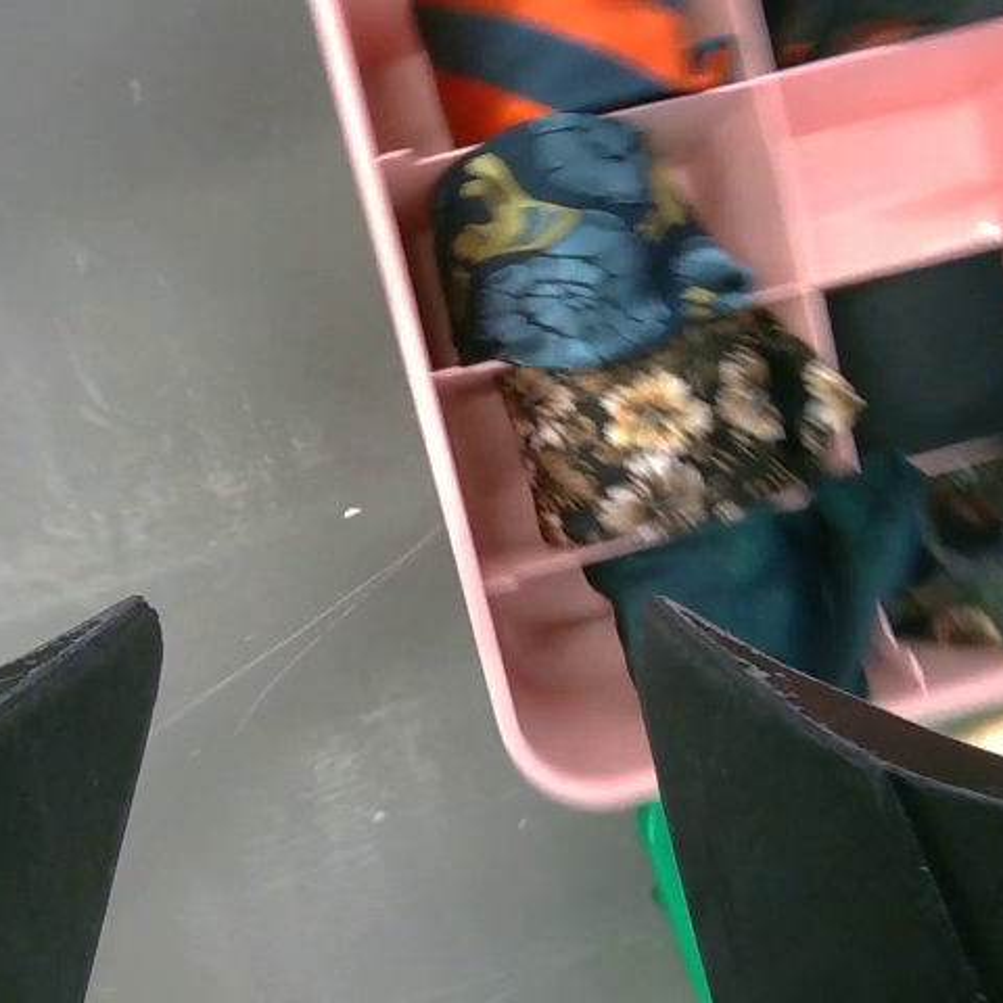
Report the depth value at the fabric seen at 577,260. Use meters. roughly 0.217 m
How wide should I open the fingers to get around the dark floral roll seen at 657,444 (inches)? roughly 2.0 in
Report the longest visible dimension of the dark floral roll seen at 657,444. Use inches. roughly 3.7 in
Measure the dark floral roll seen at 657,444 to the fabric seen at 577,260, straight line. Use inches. roughly 2.2 in
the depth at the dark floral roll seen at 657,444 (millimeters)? roughly 234 mm
